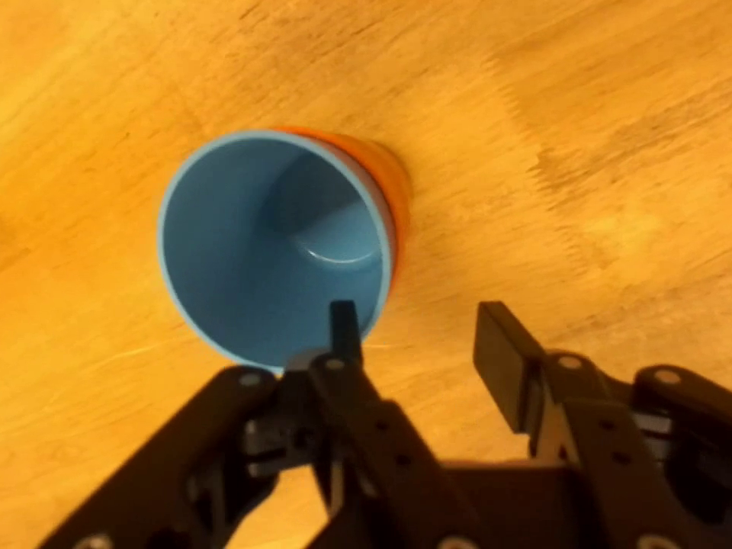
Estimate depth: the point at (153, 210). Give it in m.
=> 0.296 m.
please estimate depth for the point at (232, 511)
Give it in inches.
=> 4.2 in.
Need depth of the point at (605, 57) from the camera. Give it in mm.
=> 226 mm.
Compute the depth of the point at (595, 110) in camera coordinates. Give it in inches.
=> 9.1 in.
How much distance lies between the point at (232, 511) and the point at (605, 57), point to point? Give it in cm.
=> 21.2 cm.
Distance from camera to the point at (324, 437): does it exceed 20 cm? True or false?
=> False.
